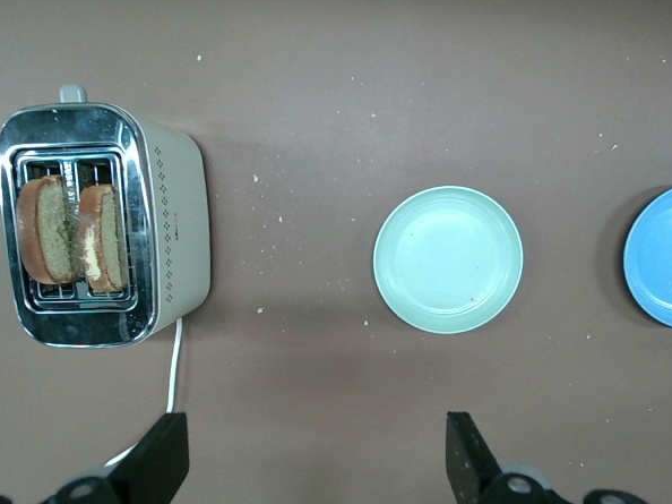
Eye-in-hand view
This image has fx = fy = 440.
I need the depth offset of point (x=388, y=478) relative to point (x=130, y=242), please. No need to be exact. -> ~0.20 m
Please tell me the depth of point (x=6, y=109) as seen from the camera. No need to be exact. -> ~0.62 m
Does the camera see point (x=132, y=392) from a shorter distance than point (x=146, y=332)? Write 1 for yes and 0 for no. -> 0
What's the distance between point (x=146, y=332) and point (x=130, y=242)? No need to be exact. -> ~0.09 m
Which one is less deep in the scene, point (x=505, y=489) or point (x=372, y=2)? -> point (x=505, y=489)
Estimate, in the real 3D scene, the distance from point (x=132, y=392) to point (x=372, y=2). No need to be exact. -> ~0.64 m
